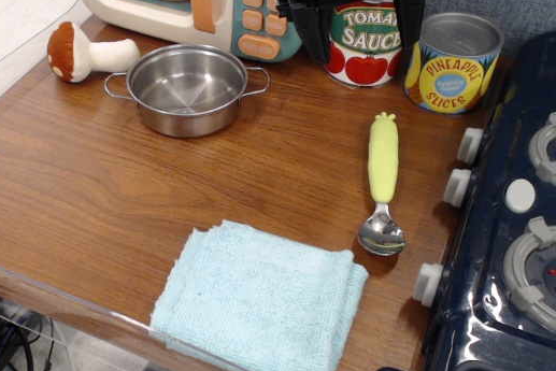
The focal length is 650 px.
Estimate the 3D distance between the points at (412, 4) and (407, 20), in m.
0.01
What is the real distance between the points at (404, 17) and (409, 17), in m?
0.003
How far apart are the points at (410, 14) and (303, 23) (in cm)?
6.5
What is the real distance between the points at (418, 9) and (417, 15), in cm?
0.5
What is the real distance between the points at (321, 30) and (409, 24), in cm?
5.6
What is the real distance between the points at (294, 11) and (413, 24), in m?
0.07
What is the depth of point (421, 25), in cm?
40.9
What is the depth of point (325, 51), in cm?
43.8
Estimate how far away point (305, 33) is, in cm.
42.2
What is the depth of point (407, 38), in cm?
41.7
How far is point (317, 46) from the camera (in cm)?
43.0
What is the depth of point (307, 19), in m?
0.41
